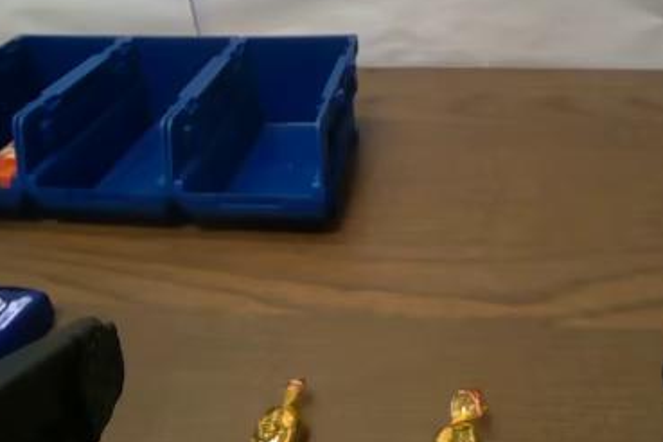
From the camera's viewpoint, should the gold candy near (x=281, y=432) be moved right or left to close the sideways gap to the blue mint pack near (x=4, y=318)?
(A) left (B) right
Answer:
A
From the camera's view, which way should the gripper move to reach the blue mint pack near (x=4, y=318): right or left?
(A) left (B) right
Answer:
A
